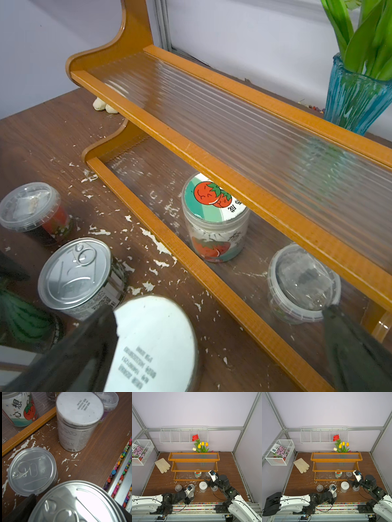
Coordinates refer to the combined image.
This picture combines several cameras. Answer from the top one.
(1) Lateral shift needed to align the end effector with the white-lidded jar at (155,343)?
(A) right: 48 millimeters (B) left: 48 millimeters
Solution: B
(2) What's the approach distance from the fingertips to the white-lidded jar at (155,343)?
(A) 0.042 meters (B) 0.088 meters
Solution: A
